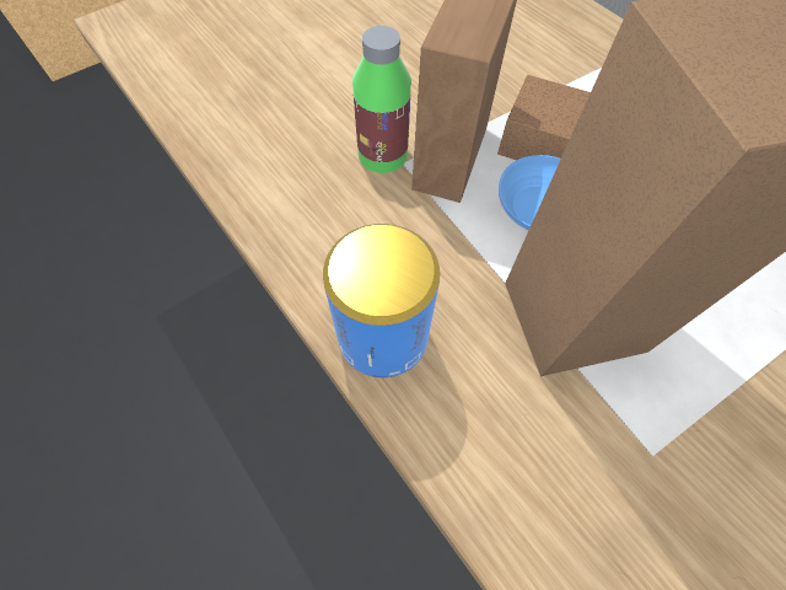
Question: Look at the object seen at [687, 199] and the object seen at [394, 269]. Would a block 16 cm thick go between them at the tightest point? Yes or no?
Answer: no

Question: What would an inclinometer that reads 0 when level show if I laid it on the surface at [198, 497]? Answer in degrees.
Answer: 0

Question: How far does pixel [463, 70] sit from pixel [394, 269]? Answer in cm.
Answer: 16

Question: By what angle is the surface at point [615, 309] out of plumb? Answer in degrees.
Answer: 0

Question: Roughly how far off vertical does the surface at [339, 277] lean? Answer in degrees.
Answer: 90

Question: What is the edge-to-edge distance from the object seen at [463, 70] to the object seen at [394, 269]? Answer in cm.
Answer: 12

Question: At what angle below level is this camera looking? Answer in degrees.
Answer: 62

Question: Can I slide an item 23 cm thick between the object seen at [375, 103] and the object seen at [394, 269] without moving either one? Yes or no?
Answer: no

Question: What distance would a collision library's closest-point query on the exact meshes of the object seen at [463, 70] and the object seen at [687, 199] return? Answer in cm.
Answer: 9

